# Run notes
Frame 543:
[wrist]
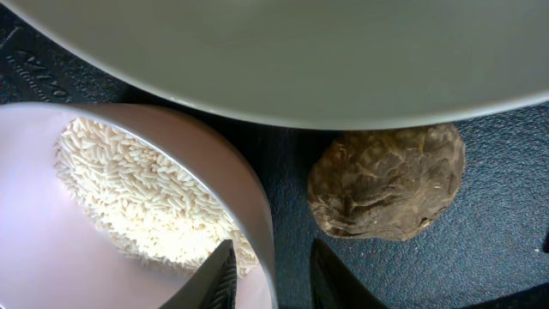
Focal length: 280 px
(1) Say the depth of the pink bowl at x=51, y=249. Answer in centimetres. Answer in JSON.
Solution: {"value_cm": 12.1}
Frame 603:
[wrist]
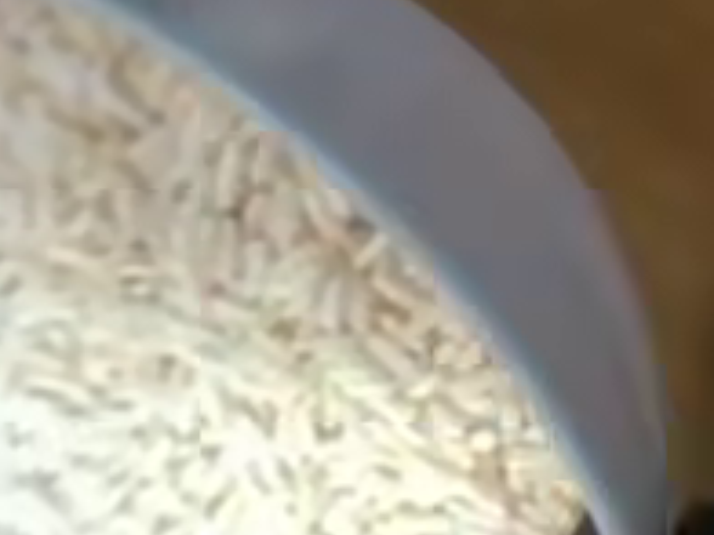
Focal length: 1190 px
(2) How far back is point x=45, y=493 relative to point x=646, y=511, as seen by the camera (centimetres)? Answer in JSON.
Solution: {"value_cm": 5.8}
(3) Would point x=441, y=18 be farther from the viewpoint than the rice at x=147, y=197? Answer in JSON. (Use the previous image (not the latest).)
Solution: {"value": false}
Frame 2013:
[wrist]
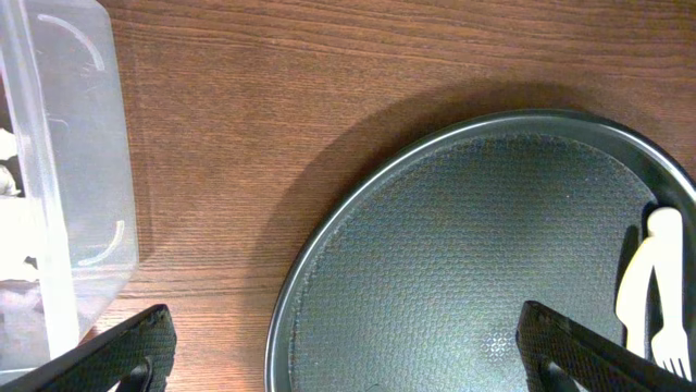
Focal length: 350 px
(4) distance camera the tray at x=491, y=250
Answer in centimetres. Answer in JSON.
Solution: {"value_cm": 26.6}
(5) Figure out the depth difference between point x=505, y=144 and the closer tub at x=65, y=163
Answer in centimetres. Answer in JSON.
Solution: {"value_cm": 5.7}
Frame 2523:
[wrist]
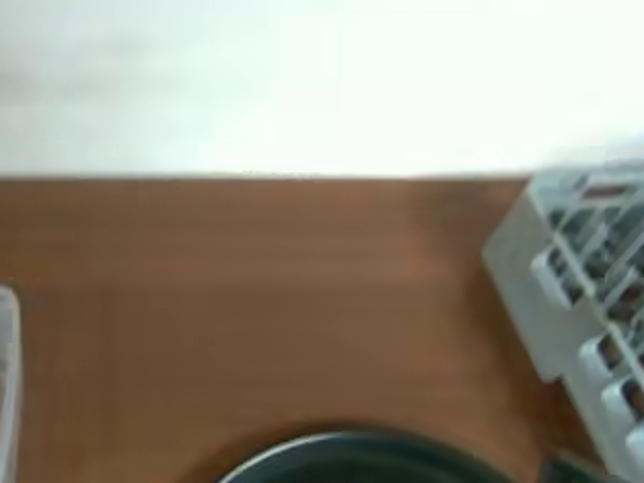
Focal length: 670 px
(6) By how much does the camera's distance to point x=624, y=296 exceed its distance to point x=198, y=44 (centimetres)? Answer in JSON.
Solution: {"value_cm": 12.4}
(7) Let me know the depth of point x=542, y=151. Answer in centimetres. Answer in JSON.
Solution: {"value_cm": 82.1}
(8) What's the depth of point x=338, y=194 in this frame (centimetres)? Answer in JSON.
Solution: {"value_cm": 78.1}
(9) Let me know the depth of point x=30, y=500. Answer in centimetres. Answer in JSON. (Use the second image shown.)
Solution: {"value_cm": 14.9}
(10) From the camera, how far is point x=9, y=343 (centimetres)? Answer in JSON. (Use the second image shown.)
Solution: {"value_cm": 14.3}
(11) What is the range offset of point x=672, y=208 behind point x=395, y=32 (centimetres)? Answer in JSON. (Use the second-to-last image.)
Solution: {"value_cm": 4.5}
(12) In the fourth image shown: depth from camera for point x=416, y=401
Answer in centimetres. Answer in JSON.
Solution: {"value_cm": 62.7}
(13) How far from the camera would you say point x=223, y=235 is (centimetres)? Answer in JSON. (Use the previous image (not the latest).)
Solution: {"value_cm": 23.6}
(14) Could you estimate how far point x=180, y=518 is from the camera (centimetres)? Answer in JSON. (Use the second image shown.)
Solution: {"value_cm": 14.3}
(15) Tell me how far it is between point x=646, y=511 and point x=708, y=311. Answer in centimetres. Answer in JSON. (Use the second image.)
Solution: {"value_cm": 21.9}
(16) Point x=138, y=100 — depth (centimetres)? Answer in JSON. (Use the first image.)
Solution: {"value_cm": 11.6}
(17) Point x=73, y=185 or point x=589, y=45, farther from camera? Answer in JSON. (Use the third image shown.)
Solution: {"value": "point x=589, y=45"}
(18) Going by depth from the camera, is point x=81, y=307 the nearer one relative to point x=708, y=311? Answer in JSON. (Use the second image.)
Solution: {"value": true}
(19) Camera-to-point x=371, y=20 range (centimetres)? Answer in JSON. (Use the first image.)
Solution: {"value_cm": 6.8}
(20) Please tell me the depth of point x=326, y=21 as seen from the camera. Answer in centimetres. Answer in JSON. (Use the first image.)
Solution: {"value_cm": 7.3}
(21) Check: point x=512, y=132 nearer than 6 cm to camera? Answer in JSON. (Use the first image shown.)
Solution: {"value": false}
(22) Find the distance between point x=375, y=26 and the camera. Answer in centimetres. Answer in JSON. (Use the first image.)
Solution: {"value_cm": 6.7}
